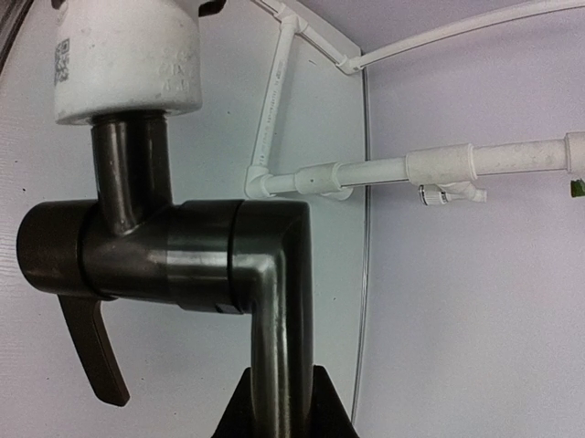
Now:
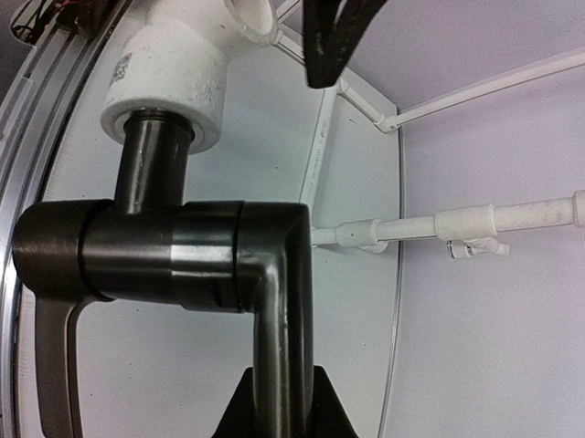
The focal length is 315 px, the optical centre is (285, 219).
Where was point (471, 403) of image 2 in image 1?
[448, 356]
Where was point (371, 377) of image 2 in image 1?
[344, 331]
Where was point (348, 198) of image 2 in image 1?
[309, 143]
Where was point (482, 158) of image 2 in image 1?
[453, 100]
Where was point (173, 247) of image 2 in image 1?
moved
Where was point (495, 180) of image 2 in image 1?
[468, 123]
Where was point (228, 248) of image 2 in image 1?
moved
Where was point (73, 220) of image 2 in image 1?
on the gripper
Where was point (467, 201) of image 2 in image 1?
[438, 145]
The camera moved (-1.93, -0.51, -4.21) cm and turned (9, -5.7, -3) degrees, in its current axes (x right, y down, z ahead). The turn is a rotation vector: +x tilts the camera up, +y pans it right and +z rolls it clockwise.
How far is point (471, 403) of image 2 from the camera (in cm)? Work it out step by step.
Match in image 1: (448, 356)
Lens distortion: too large to triangulate
Depth by eye ≈ 50.6 cm
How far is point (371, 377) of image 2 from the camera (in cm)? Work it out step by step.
Match in image 1: (344, 331)
Lens distortion: too large to triangulate
Depth by eye ≈ 60.8 cm
